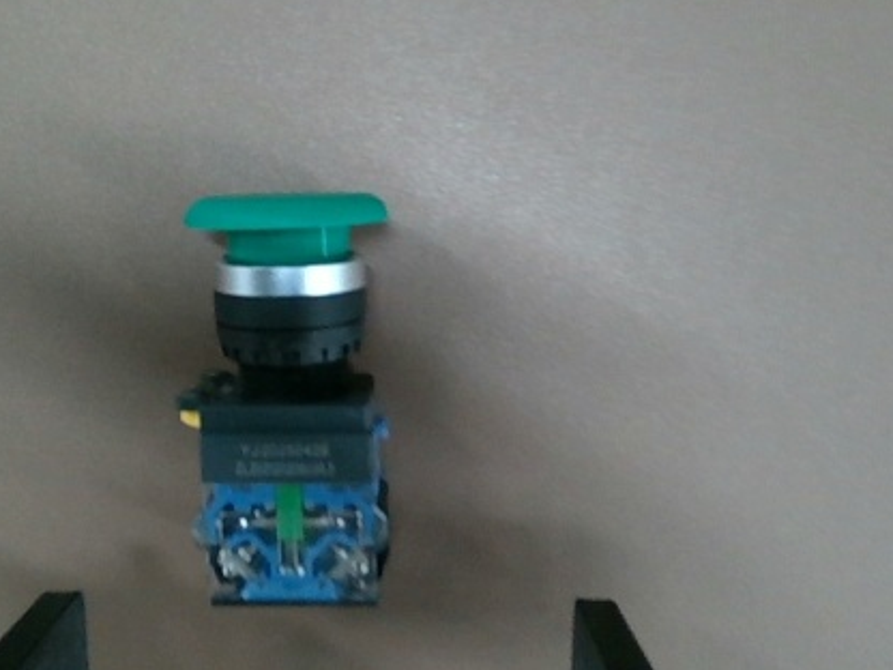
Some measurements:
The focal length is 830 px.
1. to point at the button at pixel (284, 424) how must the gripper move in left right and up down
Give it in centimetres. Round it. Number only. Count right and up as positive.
[-1, 4]
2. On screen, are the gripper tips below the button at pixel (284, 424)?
yes
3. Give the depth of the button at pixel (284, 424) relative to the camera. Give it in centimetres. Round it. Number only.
16
